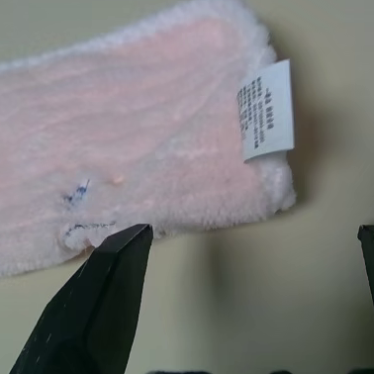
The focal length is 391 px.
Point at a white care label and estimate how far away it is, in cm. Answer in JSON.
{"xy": [264, 110], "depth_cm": 13.4}
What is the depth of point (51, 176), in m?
0.181
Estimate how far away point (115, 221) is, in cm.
15.8
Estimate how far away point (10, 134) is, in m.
0.195
